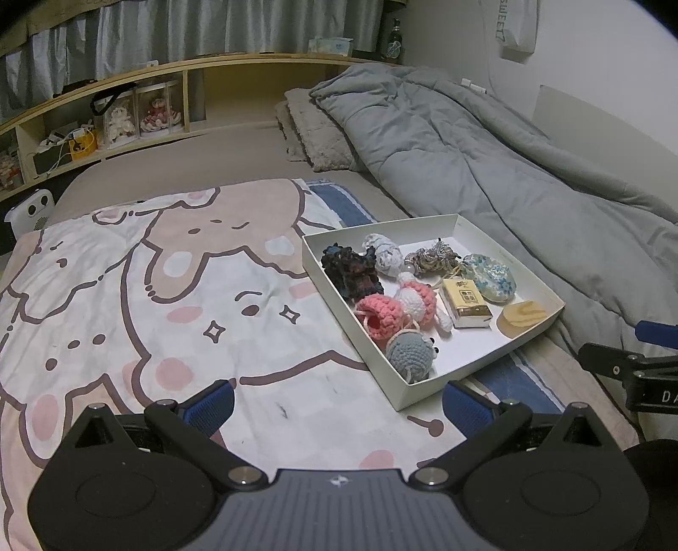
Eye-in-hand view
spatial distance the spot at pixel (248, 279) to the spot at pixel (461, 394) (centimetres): 37
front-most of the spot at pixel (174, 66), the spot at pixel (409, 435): spot at pixel (409, 435)
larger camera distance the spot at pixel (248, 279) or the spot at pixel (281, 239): spot at pixel (281, 239)
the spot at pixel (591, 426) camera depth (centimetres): 7
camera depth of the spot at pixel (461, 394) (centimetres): 12
